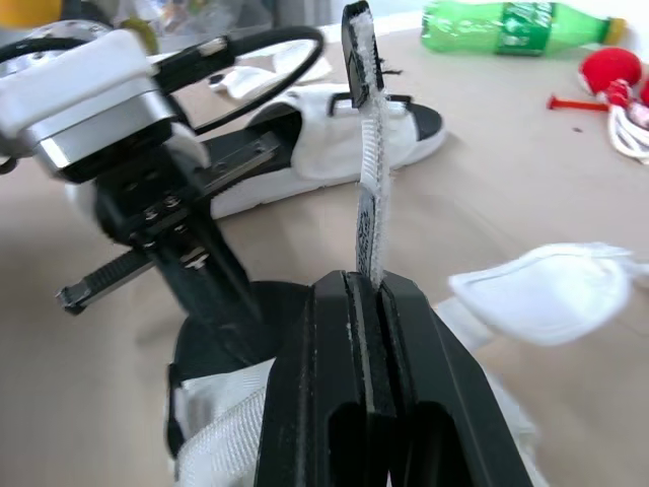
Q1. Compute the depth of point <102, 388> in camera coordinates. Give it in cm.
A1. around 19.2cm

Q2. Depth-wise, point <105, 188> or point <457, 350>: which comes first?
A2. point <457, 350>

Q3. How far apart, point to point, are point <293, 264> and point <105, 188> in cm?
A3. around 12.4cm

